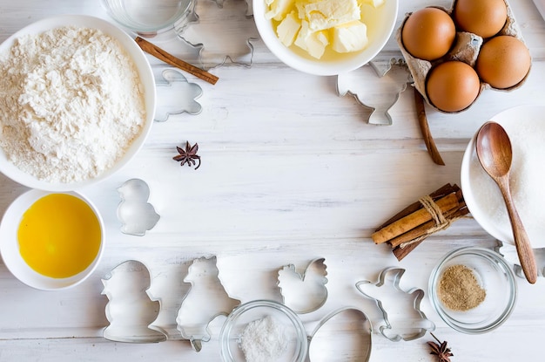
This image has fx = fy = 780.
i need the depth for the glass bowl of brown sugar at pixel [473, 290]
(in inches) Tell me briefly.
The camera is 27.0 inches from the glass bowl of brown sugar at pixel [473, 290].
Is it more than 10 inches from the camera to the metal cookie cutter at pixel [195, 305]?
yes
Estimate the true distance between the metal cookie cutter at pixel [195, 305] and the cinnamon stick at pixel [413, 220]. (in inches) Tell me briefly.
It's about 8.1 inches.
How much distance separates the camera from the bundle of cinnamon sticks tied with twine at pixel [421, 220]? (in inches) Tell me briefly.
Roughly 26.6 inches from the viewpoint.
